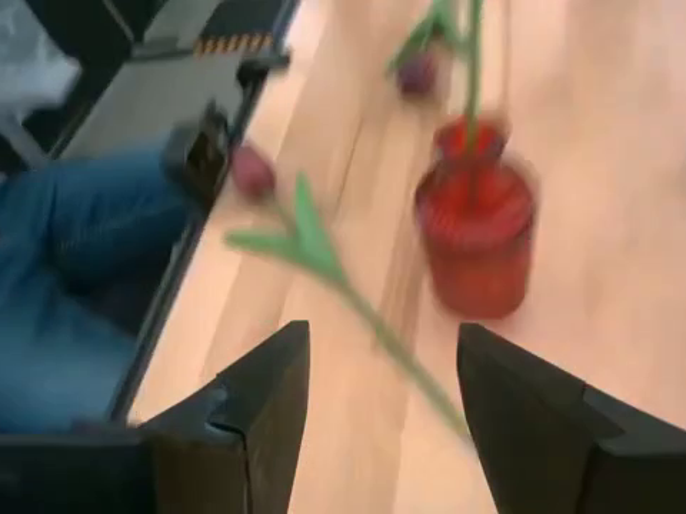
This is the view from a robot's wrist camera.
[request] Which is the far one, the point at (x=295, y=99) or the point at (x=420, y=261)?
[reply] point at (x=295, y=99)
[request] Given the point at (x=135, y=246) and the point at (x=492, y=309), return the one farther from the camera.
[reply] point at (x=135, y=246)
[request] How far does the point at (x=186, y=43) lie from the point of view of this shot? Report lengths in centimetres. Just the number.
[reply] 225.2
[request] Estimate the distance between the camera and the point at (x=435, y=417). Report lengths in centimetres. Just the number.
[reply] 25.3
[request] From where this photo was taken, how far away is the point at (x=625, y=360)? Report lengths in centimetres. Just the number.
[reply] 24.1
